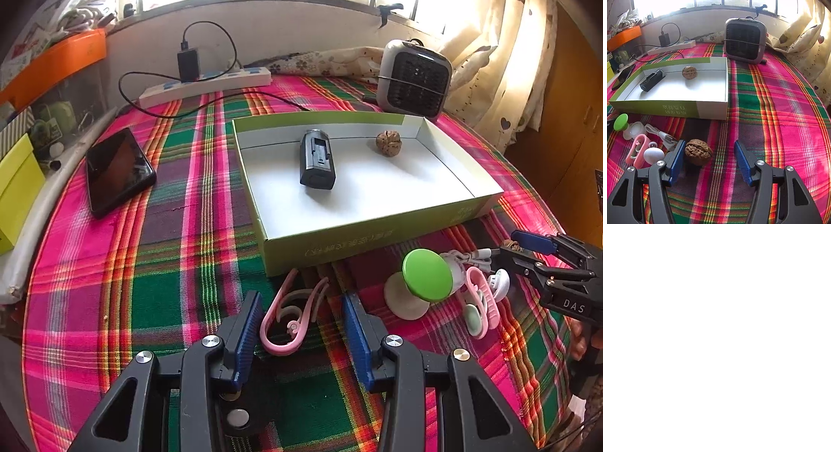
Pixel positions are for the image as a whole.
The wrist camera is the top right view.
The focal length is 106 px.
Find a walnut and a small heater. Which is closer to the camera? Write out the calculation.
Walnut: at (698, 151), depth: about 10.2 cm
Small heater: at (744, 41), depth: about 21.4 cm
Compare the depths: 10.2 < 21.4
Closer: walnut
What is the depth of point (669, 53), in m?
0.376
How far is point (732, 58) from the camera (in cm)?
27.8
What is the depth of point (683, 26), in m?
0.405
